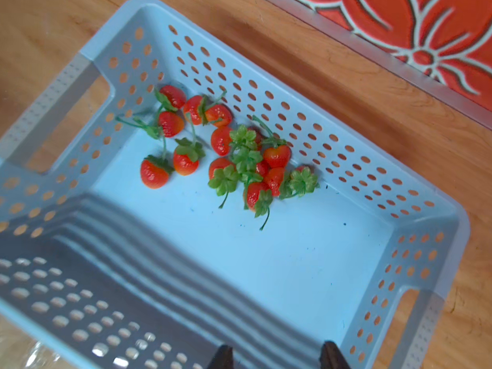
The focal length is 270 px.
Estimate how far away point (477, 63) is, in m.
0.31
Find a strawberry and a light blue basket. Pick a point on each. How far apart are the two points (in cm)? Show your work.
Strawberry: pixel (156, 171), depth ≈ 24.8 cm
Light blue basket: pixel (134, 275), depth ≈ 23.9 cm
Gap across the image ≈ 9.0 cm
Depth gap = 24.8 − 23.9 = 0.9 cm
Total distance = √(gap across the image² + depth gap²) = √(9.0² + 0.9²) = 9.0 cm
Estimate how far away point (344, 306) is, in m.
0.26
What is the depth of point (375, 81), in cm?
31.6
